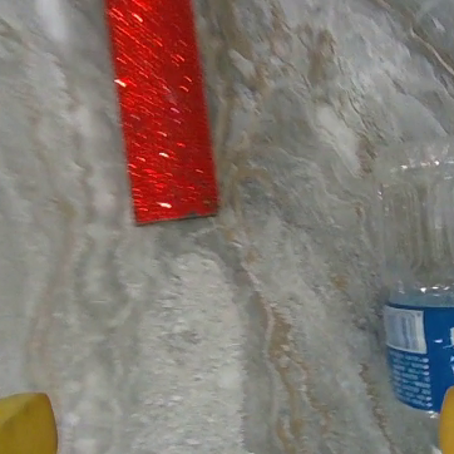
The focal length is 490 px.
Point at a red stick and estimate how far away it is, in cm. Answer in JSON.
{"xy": [156, 67], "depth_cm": 20.5}
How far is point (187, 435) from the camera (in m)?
0.24
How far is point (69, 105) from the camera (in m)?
0.23
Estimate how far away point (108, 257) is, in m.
0.23
